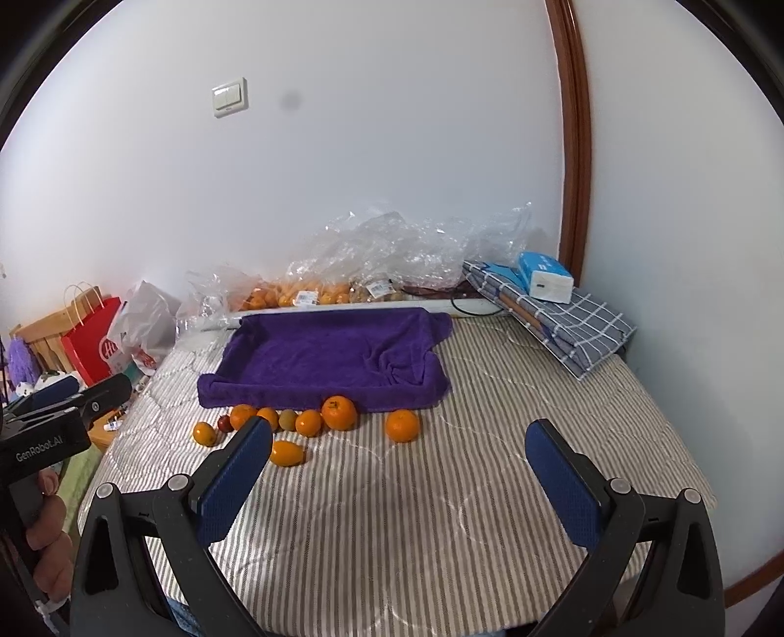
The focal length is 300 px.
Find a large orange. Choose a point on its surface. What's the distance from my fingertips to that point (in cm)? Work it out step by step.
Where the fingertips would meet: at (400, 416), depth ≈ 12.9 cm
Large orange: at (338, 412), depth ≈ 34.5 cm
Ahead = object depth - fingertip depth = 34.5 - 12.9 = 21.6 cm
Right of the fingertips ≈ -7.2 cm
Down from the fingertips ≈ 5.7 cm
Total distance = √(ahead² + right² + down²) = √(21.6² + (-7.2)² + 5.7²) = 23.5 cm
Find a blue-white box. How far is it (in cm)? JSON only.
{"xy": [545, 280], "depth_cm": 51.0}
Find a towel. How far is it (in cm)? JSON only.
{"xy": [292, 359], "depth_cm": 47.9}
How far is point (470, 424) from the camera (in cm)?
35.7
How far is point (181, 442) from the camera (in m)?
0.33
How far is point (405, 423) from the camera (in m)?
0.33
